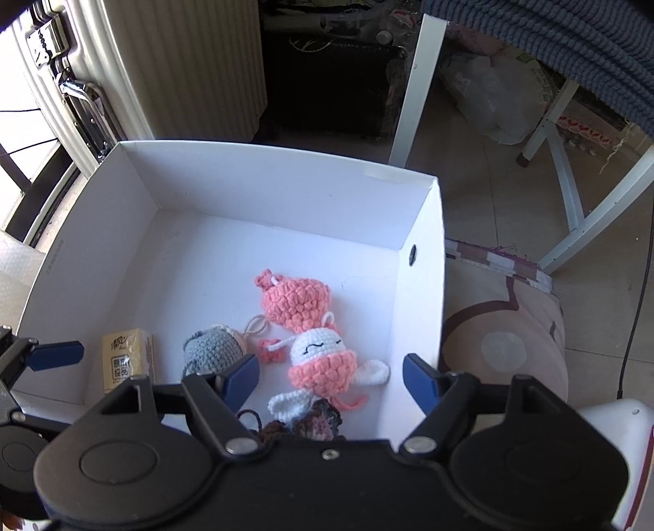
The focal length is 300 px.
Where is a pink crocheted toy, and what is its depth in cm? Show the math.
Pixel: (296, 302)
Edge pixels: (289, 330), (299, 277)
Span in the image = sqrt((299 - 289)^2 + (330 - 277)^2) = 54 px
True span: about 4.4 cm
Depth = focal length * true span / span in the image = 300 * 4.4 / 54 = 24.4 cm
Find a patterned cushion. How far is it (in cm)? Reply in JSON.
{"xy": [503, 327], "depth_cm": 29.0}
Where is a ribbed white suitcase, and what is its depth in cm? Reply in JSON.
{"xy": [123, 82], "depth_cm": 20.1}
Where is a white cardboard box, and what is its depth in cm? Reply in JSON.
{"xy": [102, 213], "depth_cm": 23.2}
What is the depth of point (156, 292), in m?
0.285
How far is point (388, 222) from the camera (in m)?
0.277
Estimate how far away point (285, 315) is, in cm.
24.6
